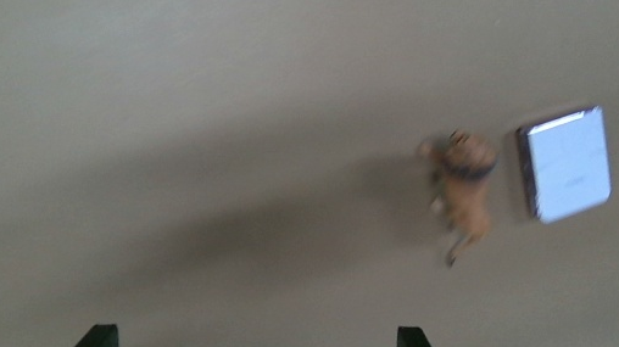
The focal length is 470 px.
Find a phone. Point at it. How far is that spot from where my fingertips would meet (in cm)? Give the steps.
Where the fingertips would meet: pixel (259, 337), depth: about 16.4 cm
Phone: pixel (562, 150), depth: about 40.8 cm
Forward = object depth - fingertip depth = 40.8 - 16.4 = 24.4 cm
Right of the fingertips: about 24.8 cm
Down from the fingertips: about -6.9 cm
Distance = sqrt(forward^2 + right^2 + down^2) = sqrt(24.4^2 + 24.8^2 + (-6.9)^2) = 35.5 cm
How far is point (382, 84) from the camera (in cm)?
38.1
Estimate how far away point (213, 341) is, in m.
0.398
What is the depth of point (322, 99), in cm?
37.6
